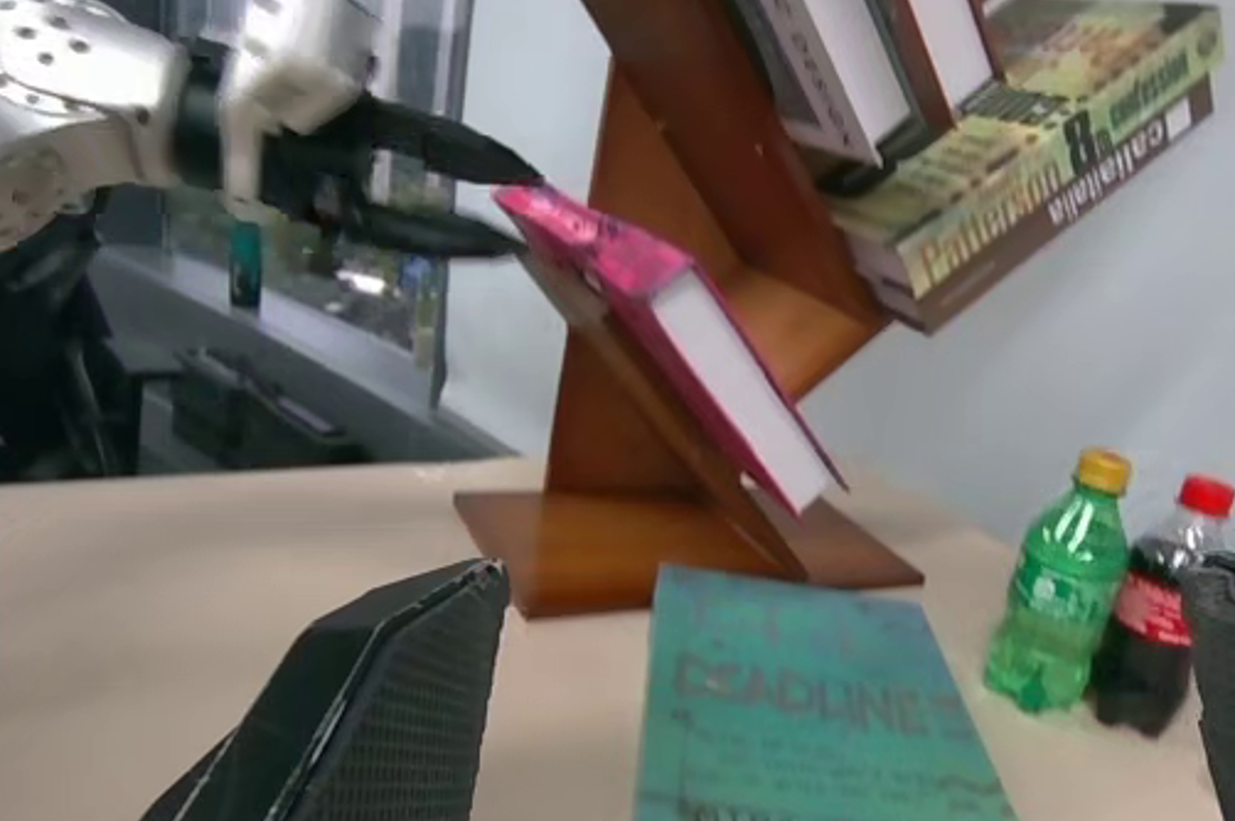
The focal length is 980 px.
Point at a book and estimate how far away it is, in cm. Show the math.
Pixel: (822, 785)
Edge pixels: (642, 734), (992, 771)
Size in pixels = sqrt((992 - 642)^2 + (771 - 734)^2) = 352 px
True size: about 16.0 cm
Distance from the camera = focal length * true size / size in pixels = 980 * 16.0 / 352 = 44.5 cm
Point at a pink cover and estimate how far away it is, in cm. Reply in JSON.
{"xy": [613, 256], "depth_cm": 46.6}
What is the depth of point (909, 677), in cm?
51.0
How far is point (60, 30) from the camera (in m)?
0.38
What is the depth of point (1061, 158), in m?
0.53
